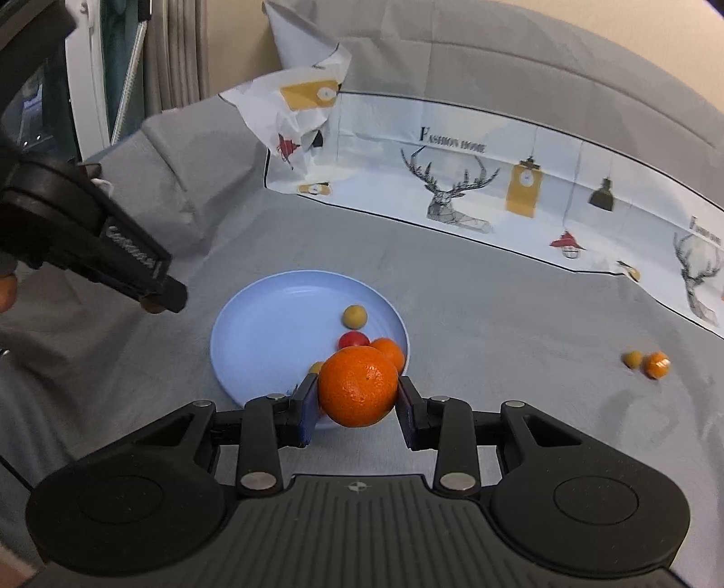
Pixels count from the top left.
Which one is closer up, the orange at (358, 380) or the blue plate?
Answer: The orange.
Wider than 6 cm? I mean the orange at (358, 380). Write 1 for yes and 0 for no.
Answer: 0
